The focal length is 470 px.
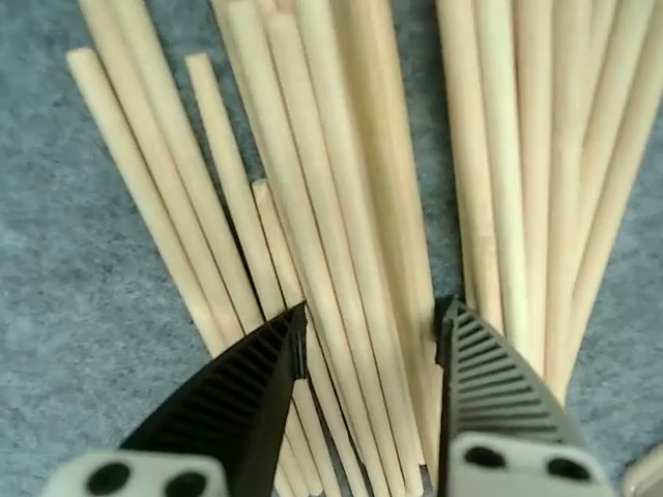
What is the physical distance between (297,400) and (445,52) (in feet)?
0.328

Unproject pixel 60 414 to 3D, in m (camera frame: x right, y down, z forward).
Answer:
(-0.089, 0.055, 0.155)

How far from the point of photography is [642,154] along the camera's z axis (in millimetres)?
97

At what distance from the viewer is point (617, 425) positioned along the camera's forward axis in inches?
5.78

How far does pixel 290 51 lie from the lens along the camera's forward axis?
0.259 feet

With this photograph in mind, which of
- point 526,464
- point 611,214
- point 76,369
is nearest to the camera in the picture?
point 526,464

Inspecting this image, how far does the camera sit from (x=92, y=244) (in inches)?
4.50

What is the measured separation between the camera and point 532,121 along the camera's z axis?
0.291 feet

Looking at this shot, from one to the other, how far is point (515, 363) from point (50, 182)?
108 mm

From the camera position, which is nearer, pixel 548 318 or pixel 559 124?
pixel 559 124

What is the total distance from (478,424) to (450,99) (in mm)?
59

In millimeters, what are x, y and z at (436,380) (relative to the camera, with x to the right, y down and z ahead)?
(29, 36, 128)

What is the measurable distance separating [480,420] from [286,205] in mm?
54

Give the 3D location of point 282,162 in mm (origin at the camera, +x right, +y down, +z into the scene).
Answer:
(-9, -16, 89)

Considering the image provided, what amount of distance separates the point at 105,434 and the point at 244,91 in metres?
0.132

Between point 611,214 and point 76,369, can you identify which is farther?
point 76,369

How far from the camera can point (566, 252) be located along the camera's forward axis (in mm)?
104

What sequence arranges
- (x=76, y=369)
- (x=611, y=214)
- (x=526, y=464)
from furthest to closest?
(x=76, y=369)
(x=611, y=214)
(x=526, y=464)

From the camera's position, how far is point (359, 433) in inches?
5.48

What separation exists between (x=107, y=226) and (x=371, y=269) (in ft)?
0.207

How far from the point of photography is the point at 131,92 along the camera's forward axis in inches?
3.45

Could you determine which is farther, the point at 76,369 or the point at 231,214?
the point at 76,369

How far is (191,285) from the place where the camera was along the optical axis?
110 mm
